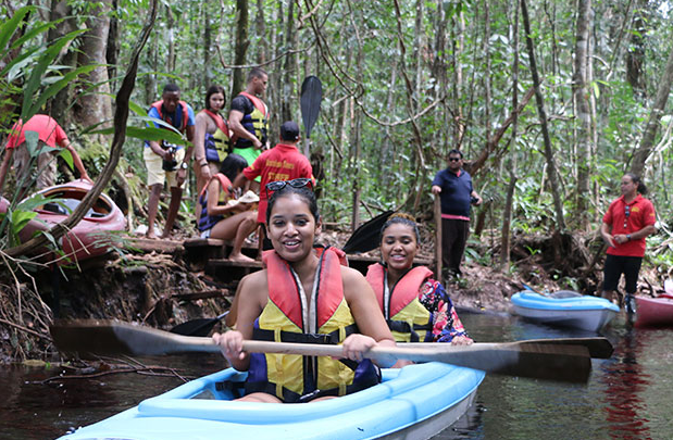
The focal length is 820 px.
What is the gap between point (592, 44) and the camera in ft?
60.8

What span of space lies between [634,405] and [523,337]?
309 centimetres

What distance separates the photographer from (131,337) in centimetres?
376

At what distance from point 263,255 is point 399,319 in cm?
126

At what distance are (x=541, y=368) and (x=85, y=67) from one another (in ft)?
10.5

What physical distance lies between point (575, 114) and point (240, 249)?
285 inches

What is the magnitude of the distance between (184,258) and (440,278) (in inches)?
155

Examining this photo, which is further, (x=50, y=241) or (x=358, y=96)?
(x=358, y=96)

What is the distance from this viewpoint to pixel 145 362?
6.23 m

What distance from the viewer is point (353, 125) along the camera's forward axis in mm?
15174

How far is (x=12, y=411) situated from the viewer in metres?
4.23

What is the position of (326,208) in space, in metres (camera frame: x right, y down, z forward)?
(-0.17, -0.20, 13.86)

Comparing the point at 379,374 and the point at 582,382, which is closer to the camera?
the point at 582,382

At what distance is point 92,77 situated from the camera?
9.51 metres

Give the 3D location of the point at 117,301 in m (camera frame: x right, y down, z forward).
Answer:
(-1.80, 0.67, 6.68)

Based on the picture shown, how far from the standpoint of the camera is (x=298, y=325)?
3544 millimetres

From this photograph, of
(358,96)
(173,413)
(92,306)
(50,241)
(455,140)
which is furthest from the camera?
(455,140)

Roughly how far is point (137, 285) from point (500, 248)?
718 cm

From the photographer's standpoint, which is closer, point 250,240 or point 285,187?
point 285,187

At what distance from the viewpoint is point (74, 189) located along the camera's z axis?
6.42 m

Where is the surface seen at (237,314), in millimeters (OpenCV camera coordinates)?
(-456, 436, 3747)

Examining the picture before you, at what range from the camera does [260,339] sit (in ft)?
11.8

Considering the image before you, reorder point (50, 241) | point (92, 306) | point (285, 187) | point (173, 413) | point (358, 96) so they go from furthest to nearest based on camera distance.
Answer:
point (358, 96), point (92, 306), point (50, 241), point (285, 187), point (173, 413)
